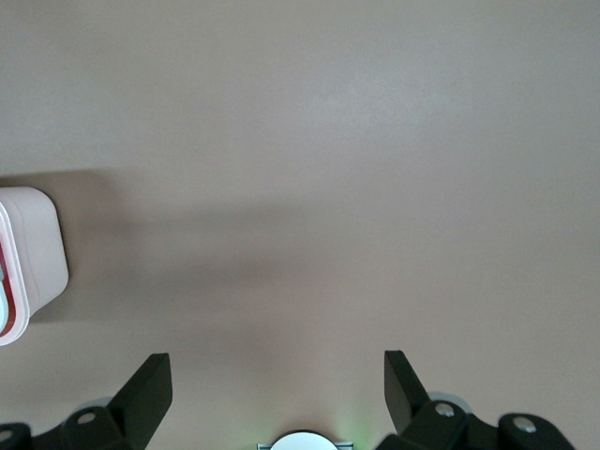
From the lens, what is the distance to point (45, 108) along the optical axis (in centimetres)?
57.5

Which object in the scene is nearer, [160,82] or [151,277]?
[160,82]

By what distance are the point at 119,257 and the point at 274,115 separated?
361mm

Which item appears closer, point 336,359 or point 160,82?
point 160,82

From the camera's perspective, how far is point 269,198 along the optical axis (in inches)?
23.52

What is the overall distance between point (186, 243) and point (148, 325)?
0.175m

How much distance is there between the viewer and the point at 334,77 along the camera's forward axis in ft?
1.814

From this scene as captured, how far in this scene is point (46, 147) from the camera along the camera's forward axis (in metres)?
0.589

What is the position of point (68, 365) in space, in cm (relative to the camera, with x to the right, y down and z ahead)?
(-44.0, 26.2, 67.8)

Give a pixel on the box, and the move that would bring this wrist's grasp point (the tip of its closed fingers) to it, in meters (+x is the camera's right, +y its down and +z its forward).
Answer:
[28,254], offset (-0.383, -0.019, 0.353)

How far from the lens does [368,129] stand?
569 millimetres

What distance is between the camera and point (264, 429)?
2.290 ft

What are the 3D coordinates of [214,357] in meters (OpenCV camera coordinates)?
(-0.162, 0.241, 0.665)

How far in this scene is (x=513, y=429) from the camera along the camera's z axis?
0.307 ft

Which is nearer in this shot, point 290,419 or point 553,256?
point 553,256

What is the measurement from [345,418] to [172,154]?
573 mm

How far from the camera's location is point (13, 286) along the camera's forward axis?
1.592 ft

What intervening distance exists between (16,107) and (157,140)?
232 mm
